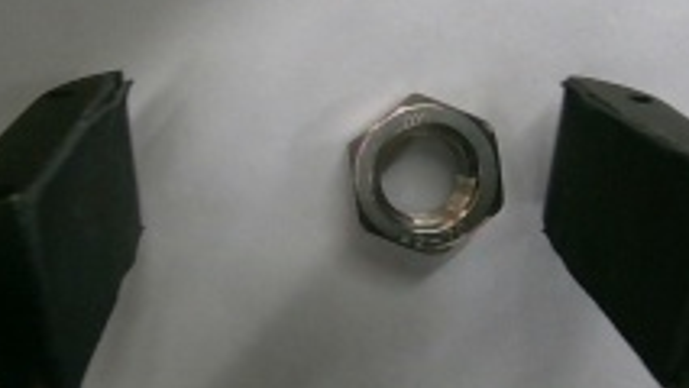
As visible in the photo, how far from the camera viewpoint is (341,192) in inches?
4.36

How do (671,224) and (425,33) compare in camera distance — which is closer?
(671,224)

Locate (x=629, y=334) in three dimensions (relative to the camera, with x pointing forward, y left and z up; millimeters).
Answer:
(85, -34, -17)

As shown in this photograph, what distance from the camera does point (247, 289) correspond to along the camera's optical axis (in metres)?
0.111

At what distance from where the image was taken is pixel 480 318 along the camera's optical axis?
0.113 meters

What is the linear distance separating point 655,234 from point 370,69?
0.049m

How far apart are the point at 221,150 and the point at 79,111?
2.9 centimetres

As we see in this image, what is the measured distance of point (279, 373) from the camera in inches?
4.41

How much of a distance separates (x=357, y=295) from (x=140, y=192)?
0.038m

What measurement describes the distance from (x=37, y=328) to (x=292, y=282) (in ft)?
0.159

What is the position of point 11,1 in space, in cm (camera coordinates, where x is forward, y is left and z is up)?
(10.6, 5.2, 3.0)

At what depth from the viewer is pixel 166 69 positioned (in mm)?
108

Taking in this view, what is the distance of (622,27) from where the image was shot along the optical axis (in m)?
0.111

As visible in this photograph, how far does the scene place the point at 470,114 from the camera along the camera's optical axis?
110mm

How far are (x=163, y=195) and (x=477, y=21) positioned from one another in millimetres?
56

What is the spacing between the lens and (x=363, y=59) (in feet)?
0.358

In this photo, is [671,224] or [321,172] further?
[321,172]

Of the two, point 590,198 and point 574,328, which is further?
point 574,328

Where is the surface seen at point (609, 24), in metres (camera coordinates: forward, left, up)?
(0.111, -0.041, 0.026)

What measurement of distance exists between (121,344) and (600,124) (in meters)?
0.078

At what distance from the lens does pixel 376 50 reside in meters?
0.109
